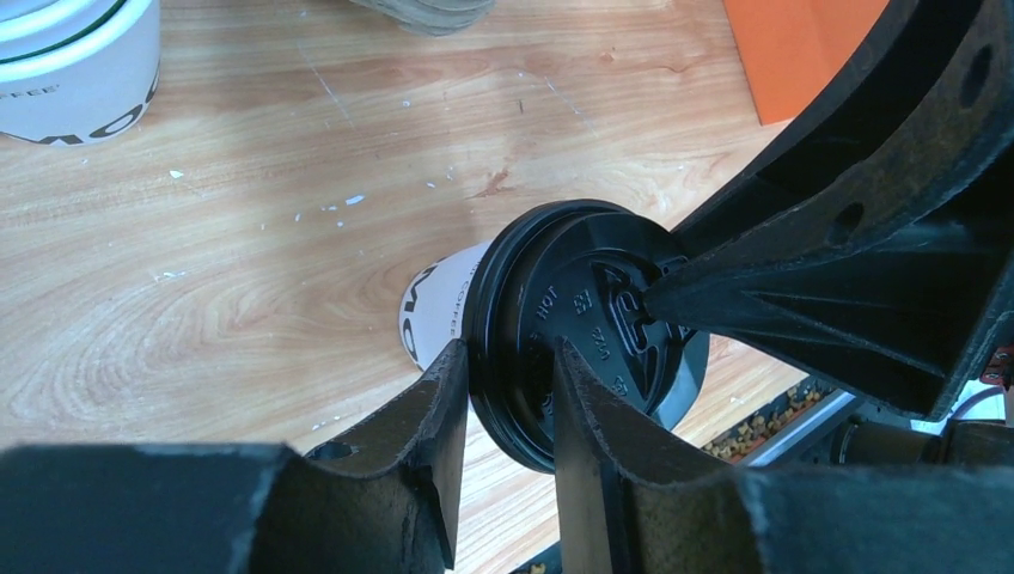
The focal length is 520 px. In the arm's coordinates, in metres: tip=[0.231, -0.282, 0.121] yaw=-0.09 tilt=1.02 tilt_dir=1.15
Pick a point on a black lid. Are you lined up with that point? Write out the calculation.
Black lid: pixel (572, 263)
Going straight down, the gripper lands at: (511, 352)
Offset right in the picture ≈ 0.016 m
Offset up in the picture ≈ 0.027 m
Picture right, in the arm's axes = (cos(yaw), sin(yaw)) = (cos(-0.09), sin(-0.09)) = (0.996, -0.090)
Picture up, in the arm's axes = (-sin(yaw), cos(yaw)) = (0.090, 0.996)
Move = offset right × picture right + offset up × picture up = 0.016 × (0.996, -0.090) + 0.027 × (0.090, 0.996) = (0.018, 0.025) m
Goal = tip + move = (0.231, -0.282) + (0.018, 0.025) = (0.249, -0.257) m
Distance to move = √(0.018² + 0.025²) = 0.031 m
Lined up (within 0.02 m)? 0.031 ≥ 0.02, so no
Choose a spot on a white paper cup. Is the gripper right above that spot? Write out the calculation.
White paper cup: pixel (79, 44)
Going straight down, the gripper lands at: (511, 352)
Offset right in the picture ≈ -0.101 m
Offset up in the picture ≈ 0.066 m
Picture right, in the arm's axes = (cos(yaw), sin(yaw)) = (cos(-0.09), sin(-0.09)) = (0.996, -0.090)
Picture up, in the arm's axes = (-sin(yaw), cos(yaw)) = (0.090, 0.996)
Move = offset right × picture right + offset up × picture up = -0.101 × (0.996, -0.090) + 0.066 × (0.090, 0.996) = (-0.095, 0.075) m
Goal = tip + move = (0.231, -0.282) + (-0.095, 0.075) = (0.136, -0.207) m
Distance to move = √((-0.095)² + 0.075²) = 0.121 m
Lined up (within 0.02 m)? 0.121 ≥ 0.02, so no
